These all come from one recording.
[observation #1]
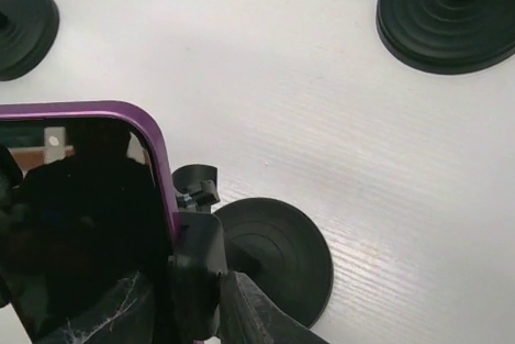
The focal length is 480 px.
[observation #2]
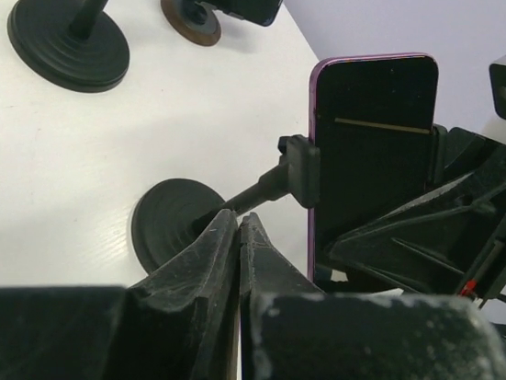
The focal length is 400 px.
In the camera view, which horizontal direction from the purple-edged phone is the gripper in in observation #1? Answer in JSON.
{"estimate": "right"}

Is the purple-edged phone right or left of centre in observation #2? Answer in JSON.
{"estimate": "right"}

